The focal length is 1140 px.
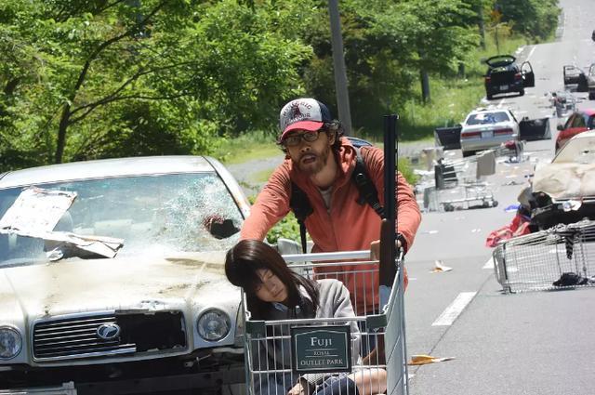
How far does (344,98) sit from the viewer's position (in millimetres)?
21453

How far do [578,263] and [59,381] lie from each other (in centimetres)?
890

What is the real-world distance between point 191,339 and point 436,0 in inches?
2018

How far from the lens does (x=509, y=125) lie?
38.0 m

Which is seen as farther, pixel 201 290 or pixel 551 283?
pixel 551 283

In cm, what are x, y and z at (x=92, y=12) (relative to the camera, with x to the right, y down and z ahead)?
(-287, -259, 1600)

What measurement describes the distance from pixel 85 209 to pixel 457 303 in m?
5.67

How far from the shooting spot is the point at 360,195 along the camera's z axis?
17.2ft

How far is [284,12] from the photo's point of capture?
58.9 feet

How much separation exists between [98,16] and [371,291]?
38.3ft

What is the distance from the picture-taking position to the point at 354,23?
2105 inches

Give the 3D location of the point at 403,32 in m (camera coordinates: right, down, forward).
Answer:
(4.96, -7.71, 53.34)

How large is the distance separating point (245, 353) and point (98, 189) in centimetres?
341

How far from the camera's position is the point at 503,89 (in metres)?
59.2

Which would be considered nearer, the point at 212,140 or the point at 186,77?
the point at 186,77

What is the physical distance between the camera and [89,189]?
7465mm

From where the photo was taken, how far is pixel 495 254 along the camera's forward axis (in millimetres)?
11359

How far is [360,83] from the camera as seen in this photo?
54.7m

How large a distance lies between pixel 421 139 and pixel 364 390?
49.3 m

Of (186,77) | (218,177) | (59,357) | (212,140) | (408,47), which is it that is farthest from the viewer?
(408,47)

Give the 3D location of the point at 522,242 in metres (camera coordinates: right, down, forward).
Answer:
(2.24, 0.44, 11.41)

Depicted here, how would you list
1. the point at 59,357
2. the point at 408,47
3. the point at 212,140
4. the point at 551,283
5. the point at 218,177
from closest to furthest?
the point at 59,357 → the point at 218,177 → the point at 551,283 → the point at 212,140 → the point at 408,47

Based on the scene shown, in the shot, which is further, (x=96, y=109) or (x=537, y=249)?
(x=96, y=109)
